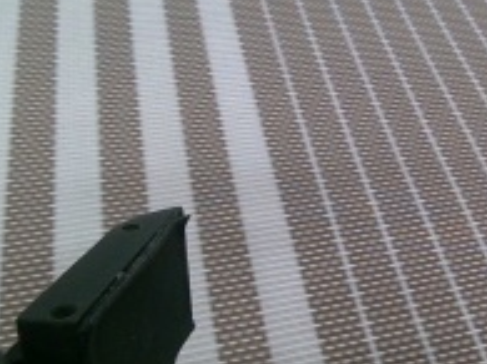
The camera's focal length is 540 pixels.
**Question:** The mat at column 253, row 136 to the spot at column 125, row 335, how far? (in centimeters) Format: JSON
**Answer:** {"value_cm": 9.4}

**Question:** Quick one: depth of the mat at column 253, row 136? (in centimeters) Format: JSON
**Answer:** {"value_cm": 16.1}

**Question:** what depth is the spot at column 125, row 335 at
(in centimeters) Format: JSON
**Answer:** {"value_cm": 7.5}

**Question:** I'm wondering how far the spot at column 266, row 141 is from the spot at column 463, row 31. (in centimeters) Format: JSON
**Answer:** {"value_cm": 9.2}

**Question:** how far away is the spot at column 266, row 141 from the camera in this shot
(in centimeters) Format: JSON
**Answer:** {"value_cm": 16.0}

